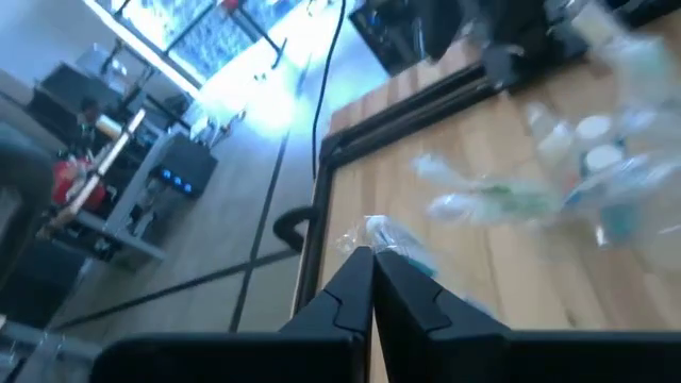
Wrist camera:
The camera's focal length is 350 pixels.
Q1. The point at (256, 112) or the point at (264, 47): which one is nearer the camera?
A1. point at (256, 112)

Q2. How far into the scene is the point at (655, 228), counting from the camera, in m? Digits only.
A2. 0.29

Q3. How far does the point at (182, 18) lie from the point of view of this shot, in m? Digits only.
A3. 4.16

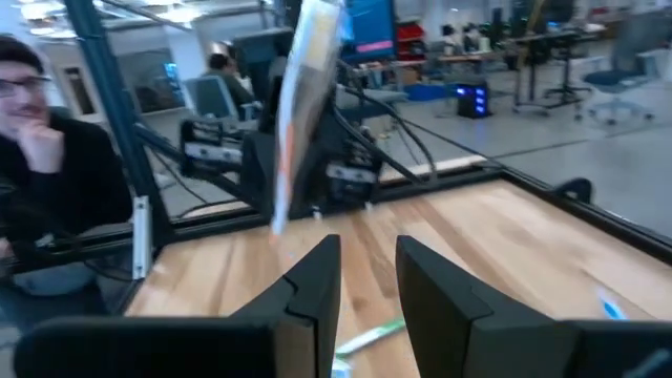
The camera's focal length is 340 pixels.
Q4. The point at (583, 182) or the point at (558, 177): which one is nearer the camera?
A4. point at (583, 182)

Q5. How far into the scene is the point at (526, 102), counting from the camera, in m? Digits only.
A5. 5.01

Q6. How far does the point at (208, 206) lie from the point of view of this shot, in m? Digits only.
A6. 0.80

